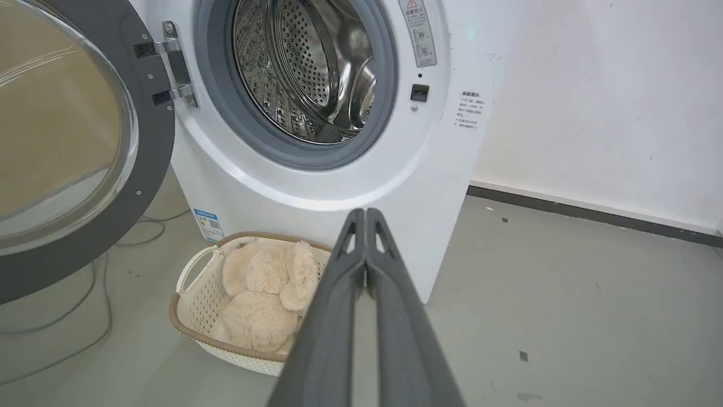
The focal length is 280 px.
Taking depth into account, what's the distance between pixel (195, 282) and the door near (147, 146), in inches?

10.3in

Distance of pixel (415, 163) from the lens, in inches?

17.2in

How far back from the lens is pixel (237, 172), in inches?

22.8in

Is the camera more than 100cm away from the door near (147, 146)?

no

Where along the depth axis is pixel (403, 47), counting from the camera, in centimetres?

35.8cm

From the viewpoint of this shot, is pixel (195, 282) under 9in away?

no

